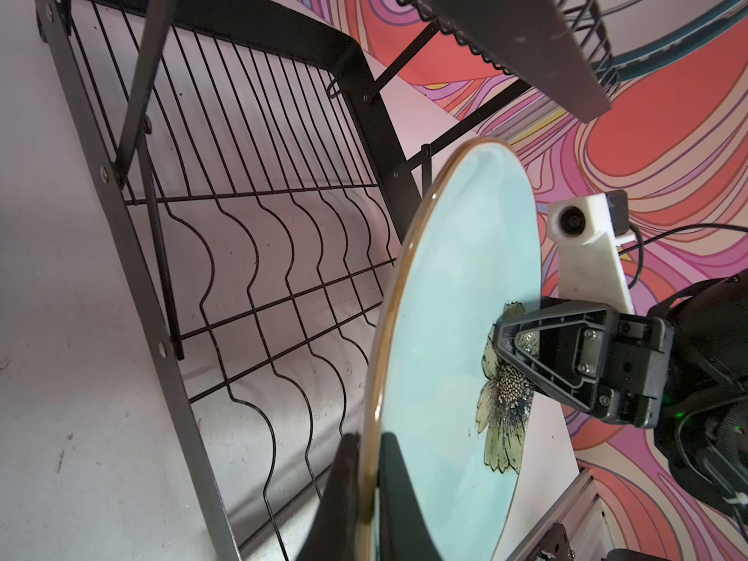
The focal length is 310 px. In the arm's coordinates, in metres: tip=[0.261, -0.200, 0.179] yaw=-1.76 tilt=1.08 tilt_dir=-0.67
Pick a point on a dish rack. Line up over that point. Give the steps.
Dish rack: pixel (217, 188)
Where the gripper would land: (193, 444)
Offset right in the image ≈ -0.022 m, ignoring height (the point only appears right of the landing spot because of the viewpoint)
Offset up in the image ≈ 0.176 m
Image right, in the arm's axes = (cos(yaw), sin(yaw)) = (cos(-1.76), sin(-1.76)) = (-0.188, -0.982)
Image up, in the arm's axes = (-sin(yaw), cos(yaw)) = (0.982, -0.188)
Move = offset right × image right + offset up × image up = -0.022 × (-0.188, -0.982) + 0.176 × (0.982, -0.188) = (0.177, -0.011) m
New position = tip + move = (0.261, -0.200) + (0.177, -0.011) = (0.438, -0.211) m
Length of the move = √(0.177² + (-0.011)²) = 0.177 m
Lined up to begin with (within 0.02 m)? 0.177 ≥ 0.02, so no
